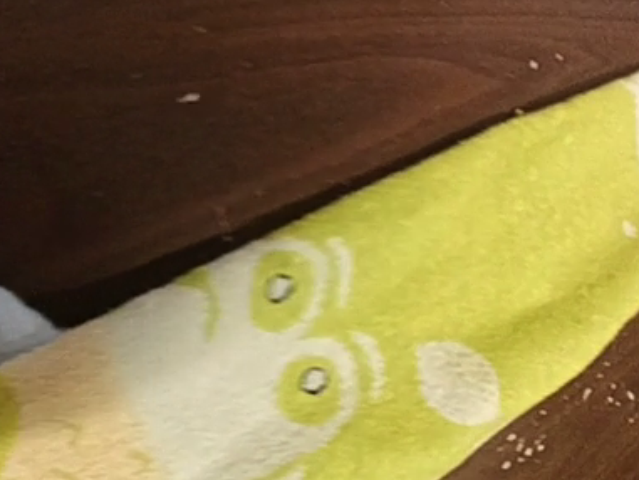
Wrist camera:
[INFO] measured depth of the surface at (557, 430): 25 cm
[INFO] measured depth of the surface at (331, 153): 19 cm
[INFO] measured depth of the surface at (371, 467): 18 cm
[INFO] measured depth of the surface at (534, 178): 23 cm
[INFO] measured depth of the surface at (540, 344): 22 cm
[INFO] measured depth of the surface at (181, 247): 17 cm
